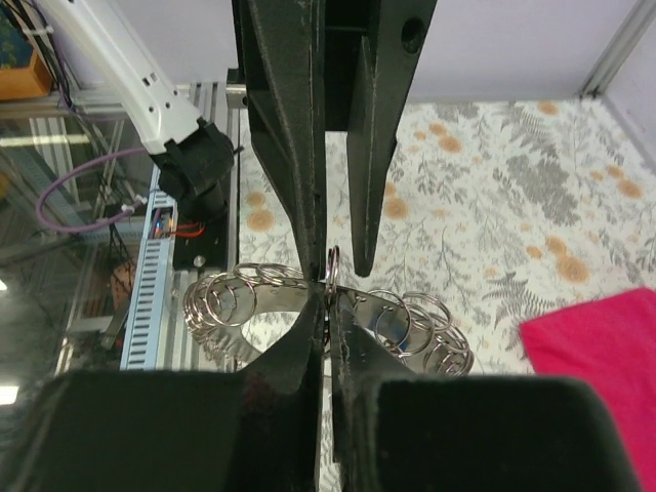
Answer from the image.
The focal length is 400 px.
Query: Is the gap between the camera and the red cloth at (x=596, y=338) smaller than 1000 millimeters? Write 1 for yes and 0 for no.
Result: 1
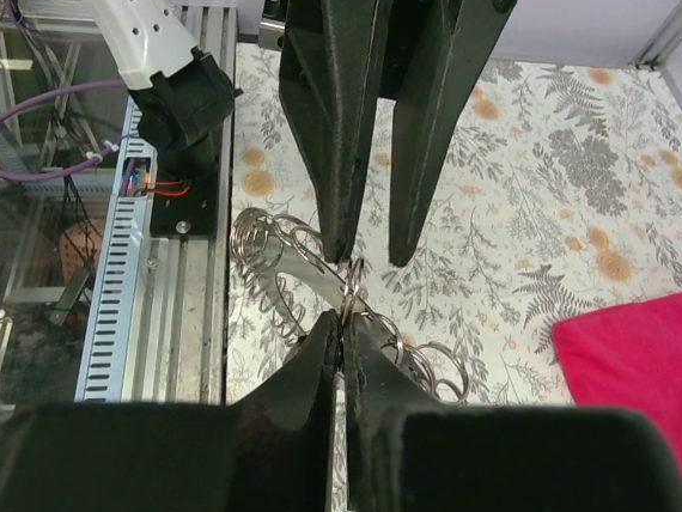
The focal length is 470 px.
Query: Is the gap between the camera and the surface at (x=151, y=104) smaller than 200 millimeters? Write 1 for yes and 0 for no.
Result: 0
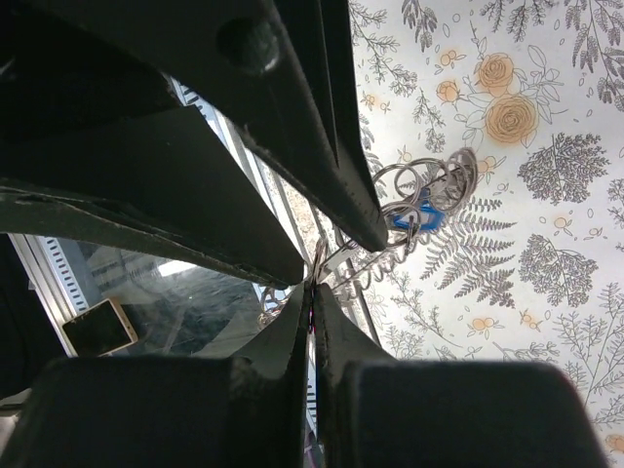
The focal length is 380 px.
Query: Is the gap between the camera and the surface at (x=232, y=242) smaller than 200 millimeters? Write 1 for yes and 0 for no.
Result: 1
